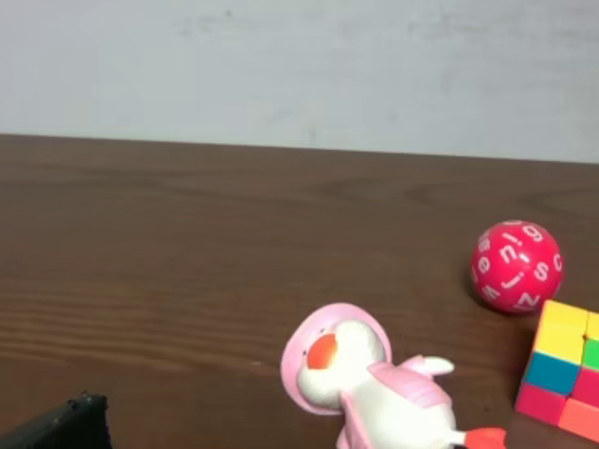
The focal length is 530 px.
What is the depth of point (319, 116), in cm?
58.6
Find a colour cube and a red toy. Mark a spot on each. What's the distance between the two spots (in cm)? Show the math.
Colour cube: at (577, 376), depth ≈ 27.3 cm
Red toy: at (516, 262), depth ≈ 34.5 cm
Gap in the image plane ≈ 5.7 cm
Depth gap = 34.5 − 27.3 = 7.2 cm
Total distance = √(gap in the image plane² + depth gap²) = √(5.7² + 7.2²) = 9.2 cm
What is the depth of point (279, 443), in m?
0.281
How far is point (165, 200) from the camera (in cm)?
49.7
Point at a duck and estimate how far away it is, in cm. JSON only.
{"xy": [401, 438], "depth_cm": 24.1}
